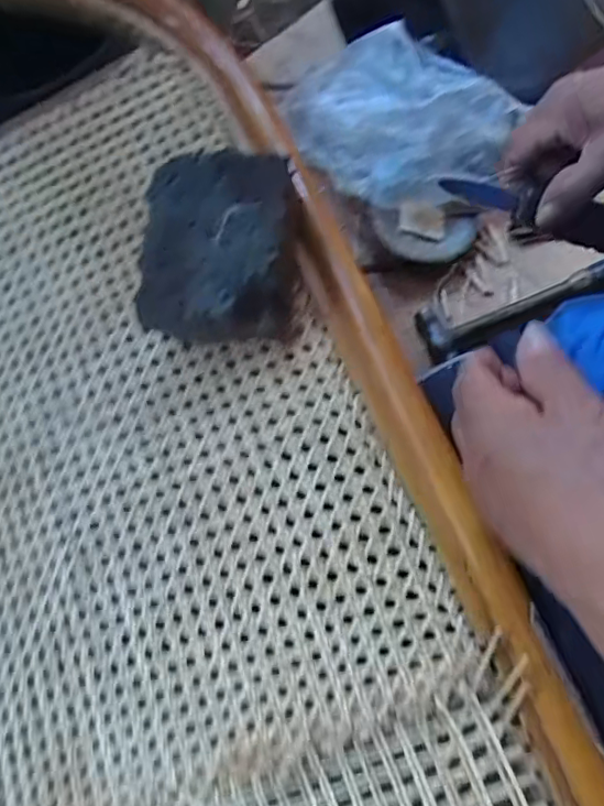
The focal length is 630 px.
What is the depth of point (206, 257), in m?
0.393
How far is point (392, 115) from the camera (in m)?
0.500
